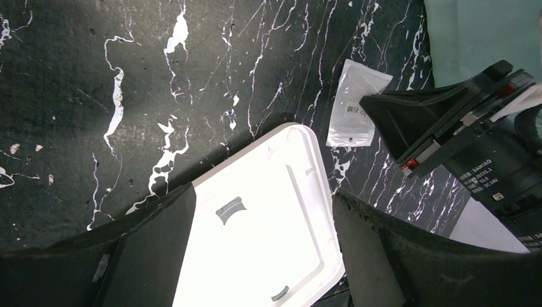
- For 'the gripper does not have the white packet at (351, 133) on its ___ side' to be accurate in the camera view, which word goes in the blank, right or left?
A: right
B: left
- B
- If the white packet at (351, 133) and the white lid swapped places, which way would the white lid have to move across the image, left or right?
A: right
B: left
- A
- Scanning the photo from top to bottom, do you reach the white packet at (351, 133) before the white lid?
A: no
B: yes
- B
